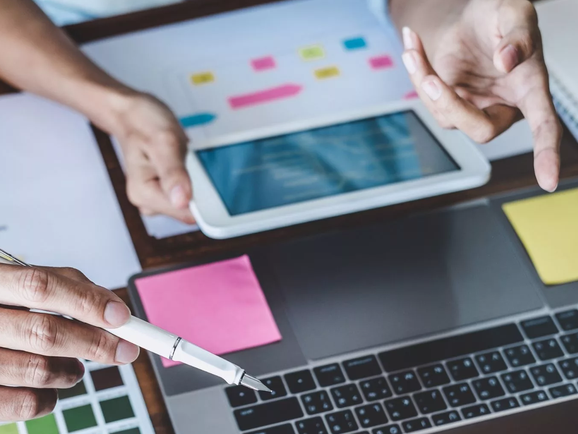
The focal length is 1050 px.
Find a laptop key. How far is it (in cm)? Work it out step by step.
Pixel: (268, 413)
Opposite edges: (236, 420), (300, 407)
Size in the image = √((300 − 236)² + (420 − 407)²) = 65 px
Actual size ≈ 3.6 cm
Distance from the camera = focal length × actual size ÷ size in the image = 1050 × 3.6 ÷ 65 = 58.2 cm
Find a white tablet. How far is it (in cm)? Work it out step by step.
Pixel: (327, 169)
Opposite edges: (195, 188), (474, 146)
Size in the image = √((474 − 195)² + (188 − 146)²) = 282 px
Actual size ≈ 17.3 cm
Distance from the camera = focal length × actual size ÷ size in the image = 1050 × 17.3 ÷ 282 = 64.4 cm
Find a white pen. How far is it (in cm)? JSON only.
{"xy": [157, 339], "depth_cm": 50.8}
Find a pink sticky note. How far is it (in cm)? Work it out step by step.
Pixel: (211, 306)
Opposite edges: (136, 290), (274, 318)
Size in the image = √((274 − 136)² + (318 − 290)²) = 141 px
Actual size ≈ 8.4 cm
Distance from the camera = focal length × actual size ÷ size in the image = 1050 × 8.4 ÷ 141 = 62.6 cm
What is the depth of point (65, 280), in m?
0.488
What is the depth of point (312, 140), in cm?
66.3
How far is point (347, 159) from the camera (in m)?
0.652
